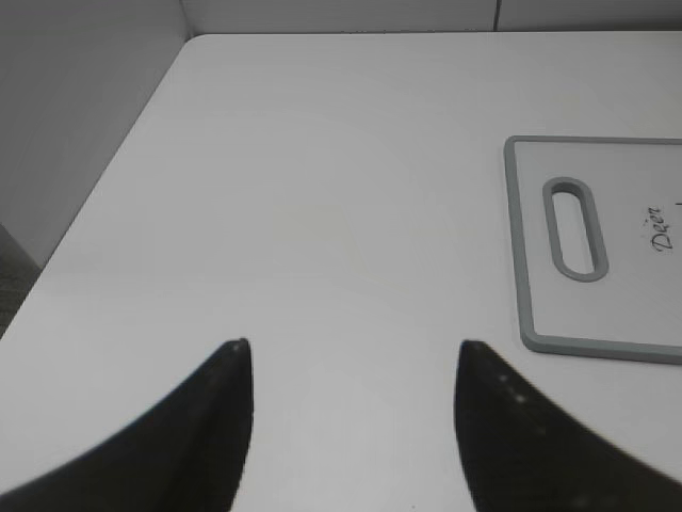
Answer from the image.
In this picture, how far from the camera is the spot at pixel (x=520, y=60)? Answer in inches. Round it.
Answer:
around 24 inches
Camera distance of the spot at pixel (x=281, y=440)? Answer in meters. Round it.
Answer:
around 0.34 meters
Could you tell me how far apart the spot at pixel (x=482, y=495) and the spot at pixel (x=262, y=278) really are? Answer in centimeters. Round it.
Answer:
around 34 centimeters
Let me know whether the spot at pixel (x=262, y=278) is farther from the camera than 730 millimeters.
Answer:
no
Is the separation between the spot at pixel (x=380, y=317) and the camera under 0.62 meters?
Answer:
yes
